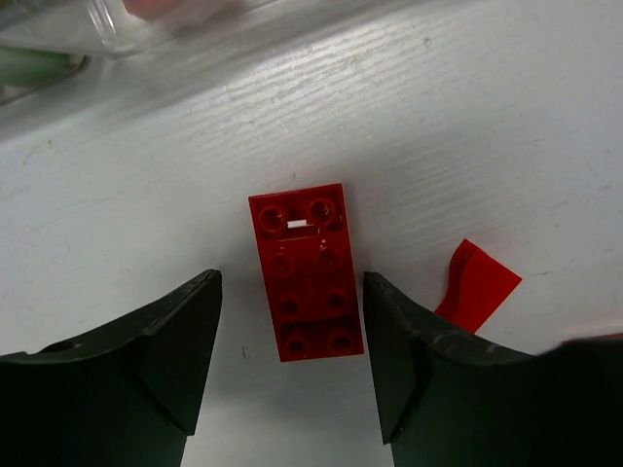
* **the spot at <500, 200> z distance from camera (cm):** 14.0
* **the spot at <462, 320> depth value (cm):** 13.8
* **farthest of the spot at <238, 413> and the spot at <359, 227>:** spot at <238, 413>
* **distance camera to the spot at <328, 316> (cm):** 13.7
